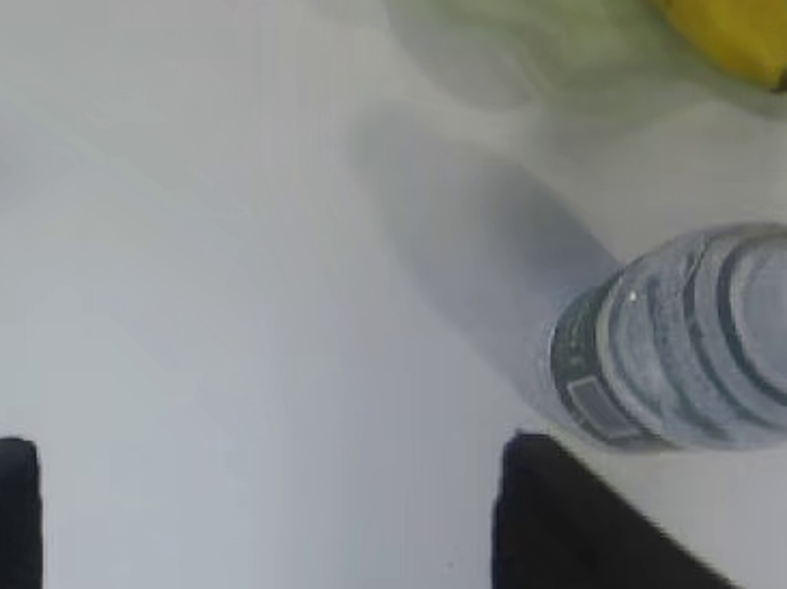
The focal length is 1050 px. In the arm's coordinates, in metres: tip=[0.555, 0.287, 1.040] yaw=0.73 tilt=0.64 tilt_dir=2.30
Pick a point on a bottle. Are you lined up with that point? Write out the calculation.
Bottle: at (736, 338)
Spot straight below the gripper: (249, 522)
Error right in the picture ≈ 0.112 m
Error up in the picture ≈ 0.042 m
Picture right, in the arm's axes = (cos(yaw), sin(yaw)) = (cos(0.73), sin(0.73)) = (0.745, 0.667)
Picture up, in the arm's axes = (-sin(yaw), cos(yaw)) = (-0.667, 0.745)
Move = error right × picture right + error up × picture up = 0.112 × (0.745, 0.667) + 0.042 × (-0.667, 0.745) = (0.055, 0.106) m
New position = tip + move = (0.555, 0.287) + (0.055, 0.106) = (0.610, 0.393) m
Distance to move = √(0.055² + 0.106²) = 0.119 m
Lined up (within 0.02 m)? 0.119 ≥ 0.02, so no
